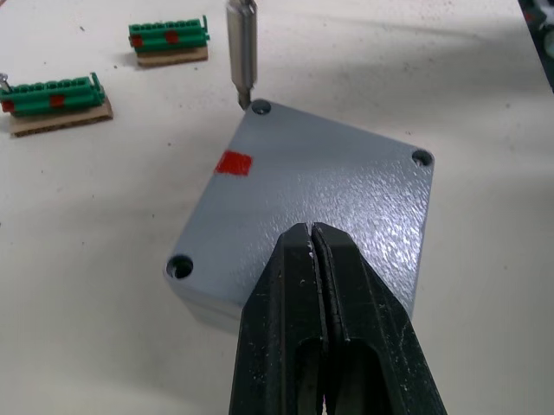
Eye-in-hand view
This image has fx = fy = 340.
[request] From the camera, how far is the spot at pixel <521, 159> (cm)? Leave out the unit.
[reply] 20.3
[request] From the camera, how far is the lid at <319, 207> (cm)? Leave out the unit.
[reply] 11.0
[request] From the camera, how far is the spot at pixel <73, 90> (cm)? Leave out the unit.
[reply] 17.9
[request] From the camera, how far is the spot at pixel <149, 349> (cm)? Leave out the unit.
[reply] 13.6
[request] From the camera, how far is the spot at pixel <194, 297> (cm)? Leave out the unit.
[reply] 9.9
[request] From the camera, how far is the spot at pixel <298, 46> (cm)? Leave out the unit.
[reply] 23.7
